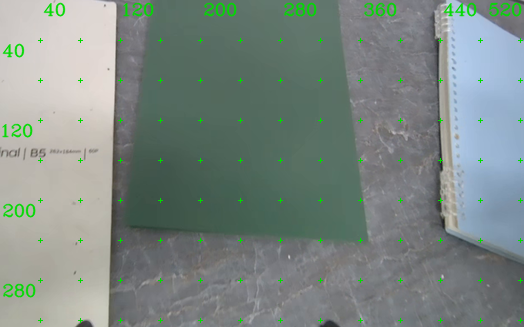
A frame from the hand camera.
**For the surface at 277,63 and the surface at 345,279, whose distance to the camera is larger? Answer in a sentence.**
Of the surface at 277,63 and the surface at 345,279, the more distant from the viewpoint is the surface at 277,63.

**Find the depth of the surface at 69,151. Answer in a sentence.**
The depth of the surface at 69,151 is 16.9 centimeters.

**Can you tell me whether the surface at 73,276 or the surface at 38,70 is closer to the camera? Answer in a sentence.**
In the comparison between the surface at 73,276 and the surface at 38,70, the closer to the camera is the surface at 73,276.

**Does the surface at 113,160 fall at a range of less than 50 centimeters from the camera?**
yep

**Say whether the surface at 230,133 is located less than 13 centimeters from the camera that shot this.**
nope

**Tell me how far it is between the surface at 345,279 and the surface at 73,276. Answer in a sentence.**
The direct distance between the surface at 345,279 and the surface at 73,276 works out to 19.0 centimeters.

